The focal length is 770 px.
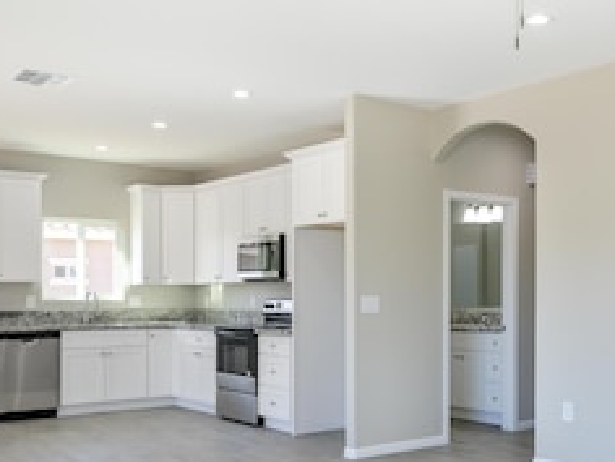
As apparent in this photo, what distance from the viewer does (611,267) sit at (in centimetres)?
484

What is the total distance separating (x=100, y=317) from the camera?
846 centimetres

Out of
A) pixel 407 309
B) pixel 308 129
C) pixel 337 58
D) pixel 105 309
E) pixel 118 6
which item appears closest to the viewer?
pixel 118 6

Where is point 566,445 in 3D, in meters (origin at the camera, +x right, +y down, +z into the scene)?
(1.78, 1.47, 4.99)

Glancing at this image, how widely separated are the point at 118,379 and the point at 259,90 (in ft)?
12.6

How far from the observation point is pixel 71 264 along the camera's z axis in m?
8.83

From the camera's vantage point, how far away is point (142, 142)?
789 cm

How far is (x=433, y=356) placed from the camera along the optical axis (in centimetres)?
611

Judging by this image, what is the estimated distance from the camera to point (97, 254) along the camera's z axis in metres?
8.98

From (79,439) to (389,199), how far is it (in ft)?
10.9

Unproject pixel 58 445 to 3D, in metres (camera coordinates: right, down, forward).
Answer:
(-2.01, 1.77, 6.35)

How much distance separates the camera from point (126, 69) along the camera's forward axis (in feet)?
17.7

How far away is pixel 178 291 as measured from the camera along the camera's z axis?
938 centimetres

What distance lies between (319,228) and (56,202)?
330 centimetres

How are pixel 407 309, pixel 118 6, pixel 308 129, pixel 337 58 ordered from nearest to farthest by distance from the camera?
pixel 118 6 → pixel 337 58 → pixel 407 309 → pixel 308 129

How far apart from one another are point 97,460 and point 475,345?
3.47m

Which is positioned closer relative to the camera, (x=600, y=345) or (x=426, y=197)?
(x=600, y=345)

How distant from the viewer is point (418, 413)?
19.6 ft

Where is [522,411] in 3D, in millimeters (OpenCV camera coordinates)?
(1987, 1662, 6769)

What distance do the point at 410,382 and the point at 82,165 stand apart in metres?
4.74

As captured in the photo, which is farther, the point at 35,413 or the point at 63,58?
the point at 35,413

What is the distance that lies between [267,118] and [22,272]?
124 inches
